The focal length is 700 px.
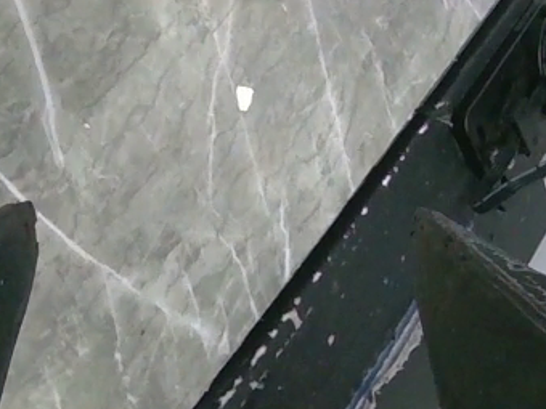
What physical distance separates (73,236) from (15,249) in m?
0.09

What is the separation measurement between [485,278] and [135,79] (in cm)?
16.6

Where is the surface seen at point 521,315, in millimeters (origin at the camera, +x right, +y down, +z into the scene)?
(32, 14, 92)

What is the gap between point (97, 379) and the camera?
239 mm

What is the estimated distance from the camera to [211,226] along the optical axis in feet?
0.87

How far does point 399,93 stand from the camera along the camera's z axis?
33.6 cm

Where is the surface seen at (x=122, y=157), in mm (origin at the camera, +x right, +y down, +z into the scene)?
(-52, -16, 239)

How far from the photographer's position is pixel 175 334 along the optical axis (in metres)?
0.26

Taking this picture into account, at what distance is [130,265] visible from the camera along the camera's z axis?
0.24 meters

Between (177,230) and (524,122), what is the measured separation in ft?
0.73

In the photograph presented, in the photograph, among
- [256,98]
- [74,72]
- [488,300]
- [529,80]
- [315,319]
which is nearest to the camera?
[488,300]

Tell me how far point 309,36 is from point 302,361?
5.47 inches

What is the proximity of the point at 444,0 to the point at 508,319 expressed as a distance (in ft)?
0.96

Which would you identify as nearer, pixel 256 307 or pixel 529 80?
pixel 256 307

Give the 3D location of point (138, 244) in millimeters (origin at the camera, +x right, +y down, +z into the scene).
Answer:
(-47, 14, 246)

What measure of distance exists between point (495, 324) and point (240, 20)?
19.5 centimetres

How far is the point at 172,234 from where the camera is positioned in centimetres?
25.5

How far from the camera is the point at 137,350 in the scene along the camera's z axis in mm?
249

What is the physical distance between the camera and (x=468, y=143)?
36.3 centimetres

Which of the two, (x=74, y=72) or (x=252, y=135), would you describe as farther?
(x=252, y=135)

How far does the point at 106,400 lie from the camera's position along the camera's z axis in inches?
9.52

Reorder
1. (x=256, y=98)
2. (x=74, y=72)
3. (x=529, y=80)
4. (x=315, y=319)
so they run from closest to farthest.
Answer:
(x=74, y=72) → (x=256, y=98) → (x=315, y=319) → (x=529, y=80)

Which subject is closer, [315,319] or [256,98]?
[256,98]
